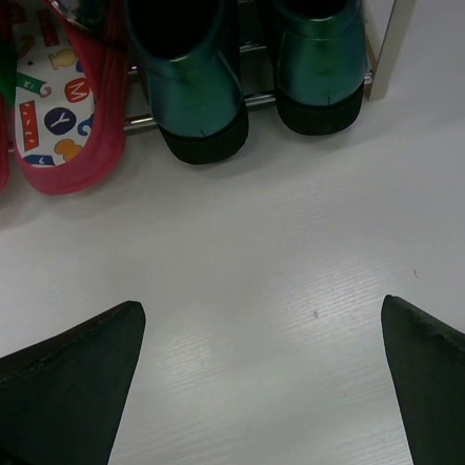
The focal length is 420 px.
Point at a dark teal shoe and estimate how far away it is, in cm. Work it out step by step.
Pixel: (185, 41)
Endpoints: (143, 84), (237, 75)
Size in the image = √((237 − 143)² + (84 − 75)²) = 94 px
Real size ≈ 6.5 cm
Distance from the camera = focal length × real size / size in the image = 420 × 6.5 / 94 = 29.0 cm
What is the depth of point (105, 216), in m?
0.37
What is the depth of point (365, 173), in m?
0.37
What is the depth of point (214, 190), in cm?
37.5
